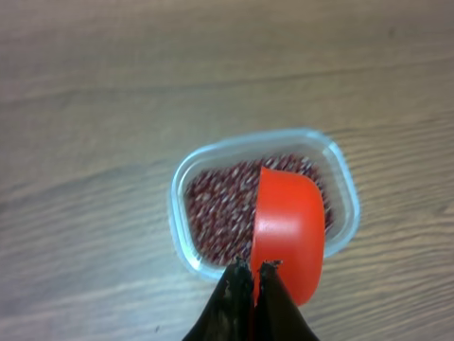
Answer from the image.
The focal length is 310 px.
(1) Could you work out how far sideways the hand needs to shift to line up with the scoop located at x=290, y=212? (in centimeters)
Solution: About 1.2 centimeters to the right, I think.
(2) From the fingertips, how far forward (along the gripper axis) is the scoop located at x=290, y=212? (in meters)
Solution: 0.027 meters or so.
